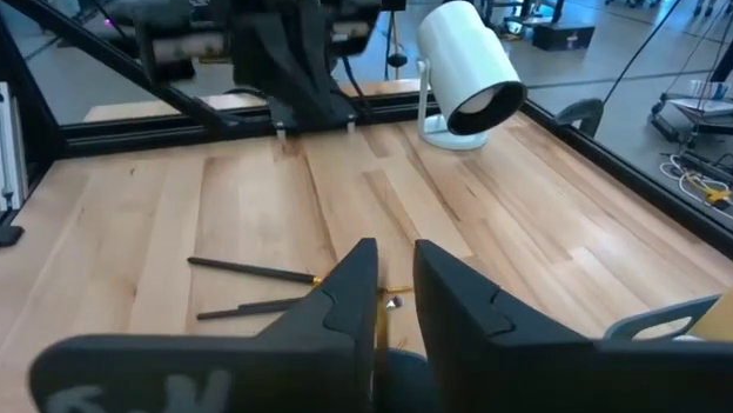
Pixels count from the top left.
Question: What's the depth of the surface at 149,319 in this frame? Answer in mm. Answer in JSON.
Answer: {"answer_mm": 318}

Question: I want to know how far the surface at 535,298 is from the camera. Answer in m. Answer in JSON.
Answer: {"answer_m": 0.344}

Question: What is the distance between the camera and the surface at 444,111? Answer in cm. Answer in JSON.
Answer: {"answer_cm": 49.5}

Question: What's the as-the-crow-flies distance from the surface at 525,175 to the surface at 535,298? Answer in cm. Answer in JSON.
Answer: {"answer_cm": 21.2}

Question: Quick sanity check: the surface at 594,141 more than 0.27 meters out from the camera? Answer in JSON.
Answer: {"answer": true}

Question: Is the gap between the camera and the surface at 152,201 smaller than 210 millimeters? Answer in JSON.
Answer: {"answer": false}

